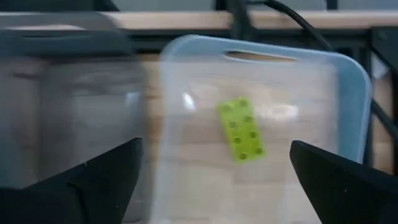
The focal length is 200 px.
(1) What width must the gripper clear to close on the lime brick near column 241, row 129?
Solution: around 0.034 metres
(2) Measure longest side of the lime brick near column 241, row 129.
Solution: around 0.064 metres
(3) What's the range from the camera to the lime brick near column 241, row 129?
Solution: around 0.202 metres
